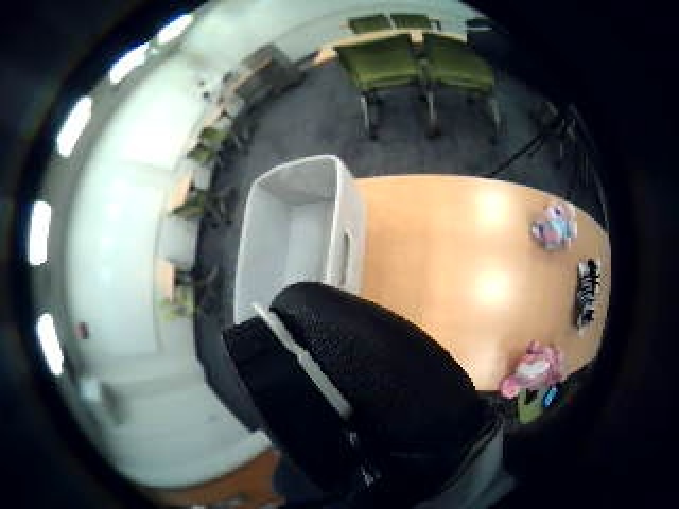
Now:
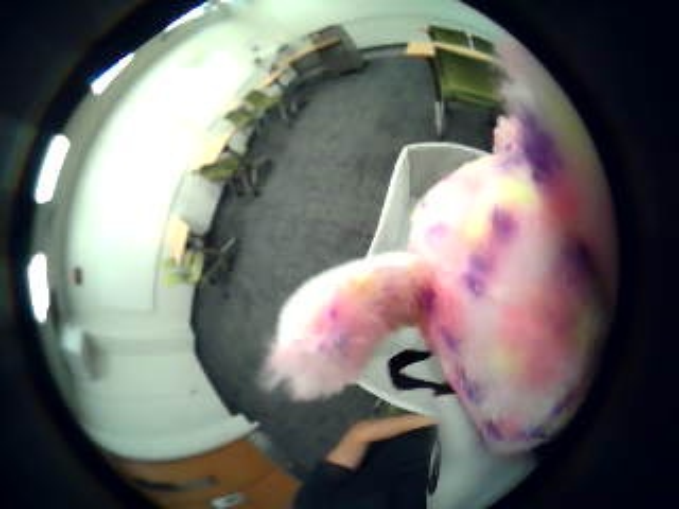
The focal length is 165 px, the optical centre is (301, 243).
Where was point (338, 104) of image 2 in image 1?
[284, 121]
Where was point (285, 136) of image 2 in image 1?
[242, 164]
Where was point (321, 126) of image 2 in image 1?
[272, 144]
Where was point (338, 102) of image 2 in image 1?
[283, 119]
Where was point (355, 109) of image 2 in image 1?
[299, 121]
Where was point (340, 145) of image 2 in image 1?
[291, 157]
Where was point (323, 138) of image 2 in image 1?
[276, 156]
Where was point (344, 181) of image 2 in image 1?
hidden
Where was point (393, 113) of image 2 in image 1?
[332, 115]
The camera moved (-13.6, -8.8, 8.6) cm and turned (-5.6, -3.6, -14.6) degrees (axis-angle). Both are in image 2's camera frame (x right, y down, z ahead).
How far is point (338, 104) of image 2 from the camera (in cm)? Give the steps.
Match in image 1: (284, 121)
Lens distortion: too large to triangulate
Estimated depth ≈ 167.6 cm
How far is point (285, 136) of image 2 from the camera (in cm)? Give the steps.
Match in image 1: (242, 164)
Lens distortion: too large to triangulate
Estimated depth ≈ 197.9 cm
